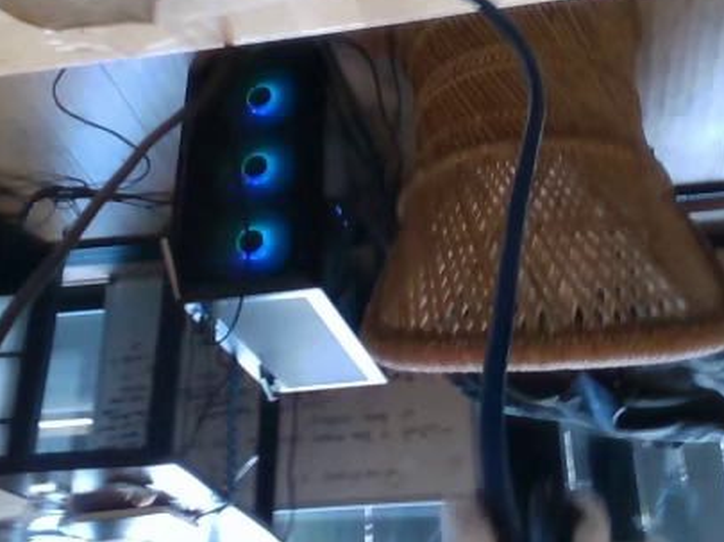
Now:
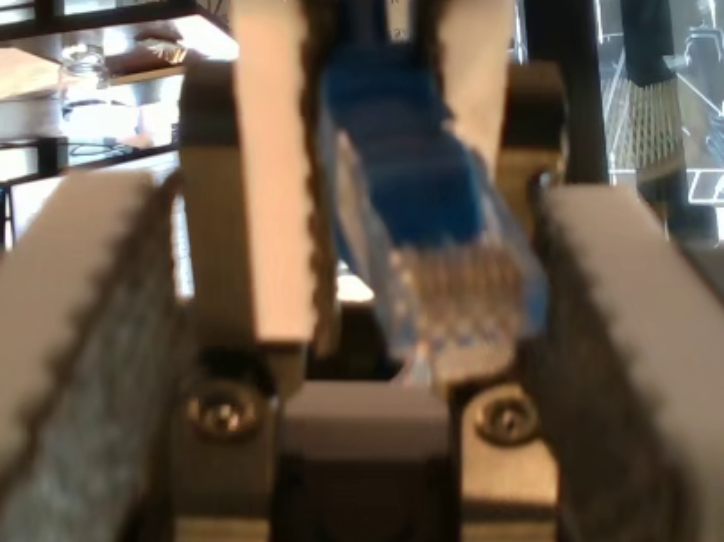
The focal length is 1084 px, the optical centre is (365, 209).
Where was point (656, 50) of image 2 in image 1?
[627, 508]
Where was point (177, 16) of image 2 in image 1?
[153, 464]
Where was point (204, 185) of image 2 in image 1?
moved
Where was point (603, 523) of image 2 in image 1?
on the gripper
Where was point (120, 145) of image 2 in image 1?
out of view
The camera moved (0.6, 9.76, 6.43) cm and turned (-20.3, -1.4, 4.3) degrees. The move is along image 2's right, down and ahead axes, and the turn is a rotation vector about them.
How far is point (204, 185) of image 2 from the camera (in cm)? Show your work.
Same point in image 1: it moved, so can't triangulate
Depth by eye ≈ 10.4 cm
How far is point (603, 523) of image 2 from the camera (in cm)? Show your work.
Same point in image 1: it moves with the camera, so can't triangulate
Depth by eye ≈ 7.2 cm
